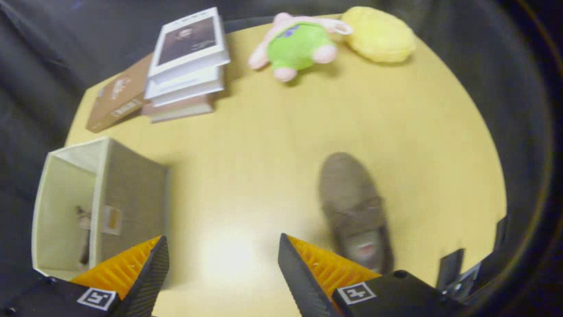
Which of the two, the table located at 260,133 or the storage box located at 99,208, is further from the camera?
Probably the table.
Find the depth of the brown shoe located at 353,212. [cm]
26.4 cm, roughly.
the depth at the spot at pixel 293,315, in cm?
It's about 26.2 cm away.
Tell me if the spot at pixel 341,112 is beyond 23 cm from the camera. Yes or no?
yes
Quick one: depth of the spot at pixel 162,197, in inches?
Estimated at 14.4 in.
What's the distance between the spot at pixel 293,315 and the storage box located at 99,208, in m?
The distance is about 0.326 m.
